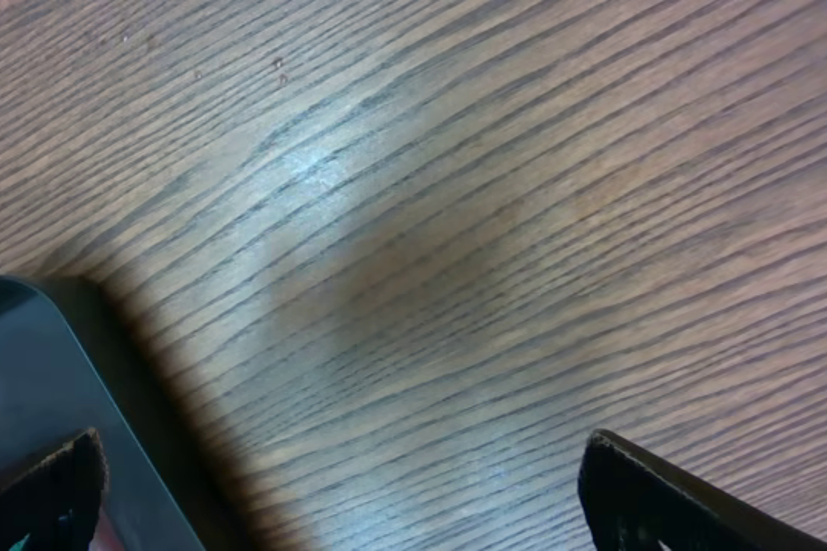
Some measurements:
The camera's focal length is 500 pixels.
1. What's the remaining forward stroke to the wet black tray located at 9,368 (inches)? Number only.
4.2
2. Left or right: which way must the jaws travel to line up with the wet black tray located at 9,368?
left
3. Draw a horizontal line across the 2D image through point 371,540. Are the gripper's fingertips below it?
no
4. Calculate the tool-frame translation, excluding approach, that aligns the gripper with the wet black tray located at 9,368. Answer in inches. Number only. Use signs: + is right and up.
-5.7, -2.2
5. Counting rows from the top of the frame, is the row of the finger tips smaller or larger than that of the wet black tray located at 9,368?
larger
